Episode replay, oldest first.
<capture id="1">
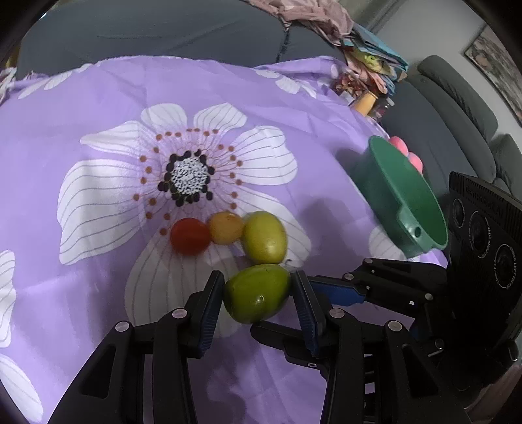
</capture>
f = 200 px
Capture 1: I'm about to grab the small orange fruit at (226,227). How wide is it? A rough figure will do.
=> 3 cm.
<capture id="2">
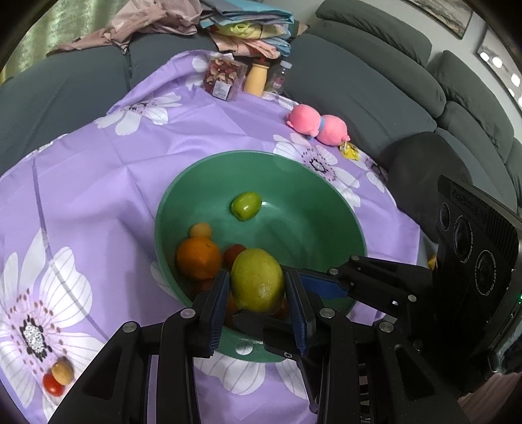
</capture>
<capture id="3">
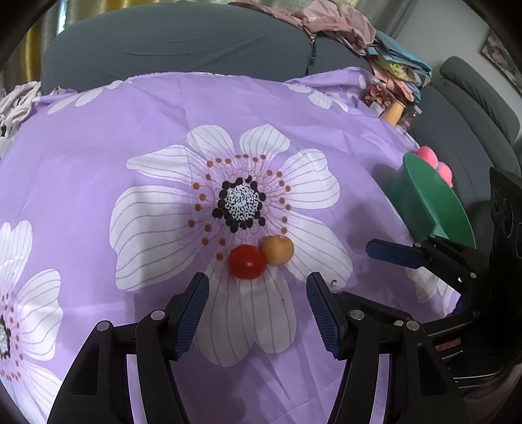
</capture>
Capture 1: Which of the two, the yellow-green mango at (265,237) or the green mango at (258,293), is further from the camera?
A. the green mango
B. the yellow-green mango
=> B
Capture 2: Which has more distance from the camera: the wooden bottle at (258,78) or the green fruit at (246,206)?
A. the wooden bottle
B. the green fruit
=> A
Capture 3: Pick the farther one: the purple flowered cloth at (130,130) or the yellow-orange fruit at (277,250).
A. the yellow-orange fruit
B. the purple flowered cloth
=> B
